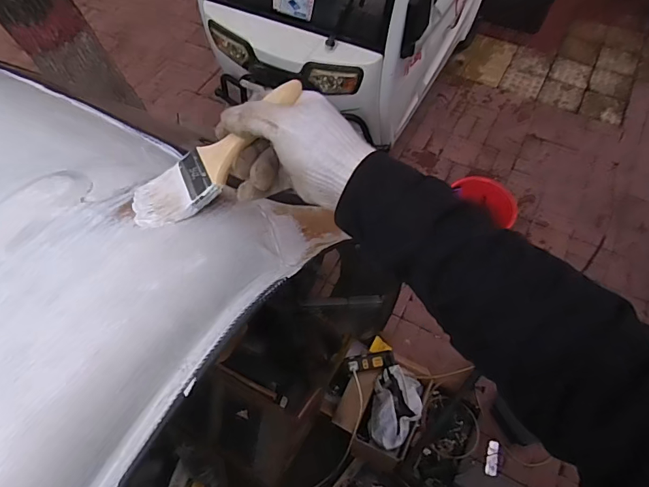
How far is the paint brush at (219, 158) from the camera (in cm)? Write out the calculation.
Opposite edges: (133, 213), (302, 91)
Actual span across the line of sight ~ 18.5 cm
Apparent span = sqrt((302 - 133)**2 + (213 - 91)**2) = 208 px
Focal length ~ 430 px
Distance from the camera = focal length * actual span / apparent span = 430 * 18.5 / 208 = 38.2 cm
